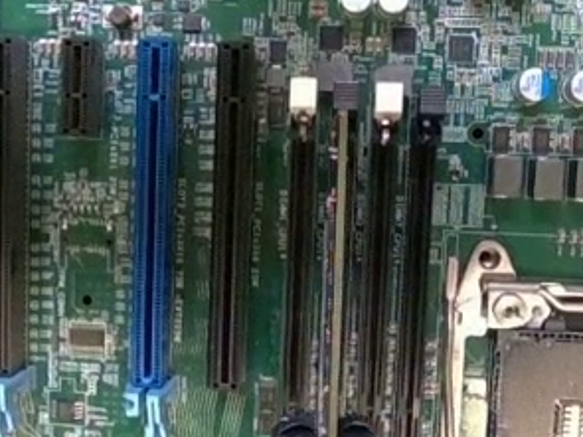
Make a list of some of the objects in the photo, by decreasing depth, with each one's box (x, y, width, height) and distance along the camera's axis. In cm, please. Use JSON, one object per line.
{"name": "black memory slot", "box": [283, 121, 35, 288], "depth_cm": 20.2}
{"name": "black expansion slot", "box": [59, 36, 46, 102], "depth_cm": 19.9}
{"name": "black memory slot", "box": [358, 123, 41, 306], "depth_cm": 19.7}
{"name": "black expansion slot", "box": [208, 42, 49, 348], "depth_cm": 19.6}

